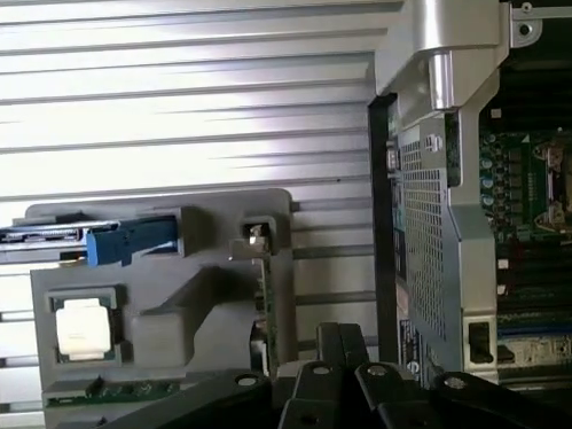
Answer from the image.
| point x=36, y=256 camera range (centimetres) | 23 |
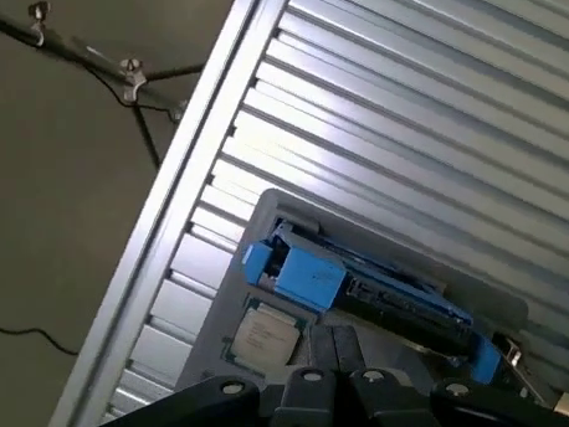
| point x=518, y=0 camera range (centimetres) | 35 |
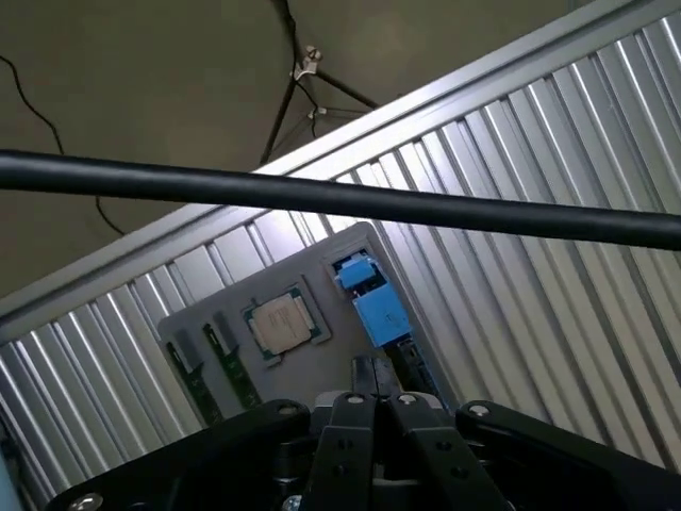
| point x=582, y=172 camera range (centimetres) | 35 |
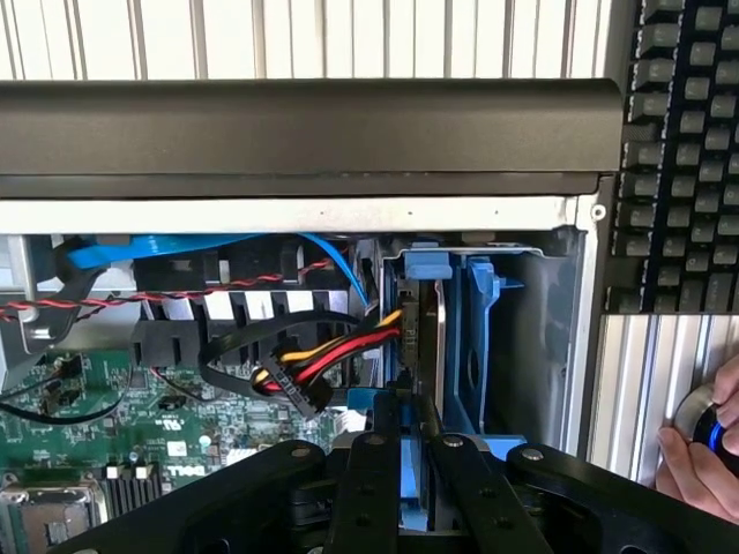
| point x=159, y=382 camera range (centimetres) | 32 |
